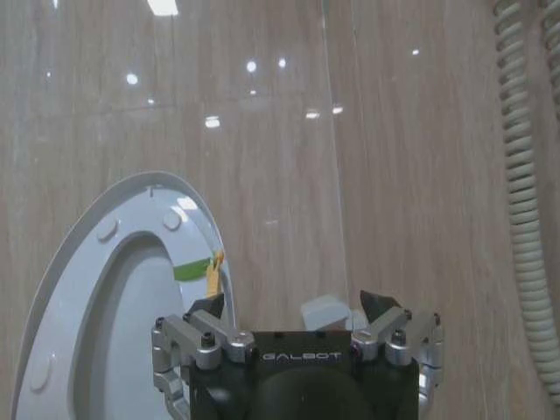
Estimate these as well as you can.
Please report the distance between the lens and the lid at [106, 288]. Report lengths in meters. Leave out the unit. 0.549
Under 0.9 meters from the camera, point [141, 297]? yes
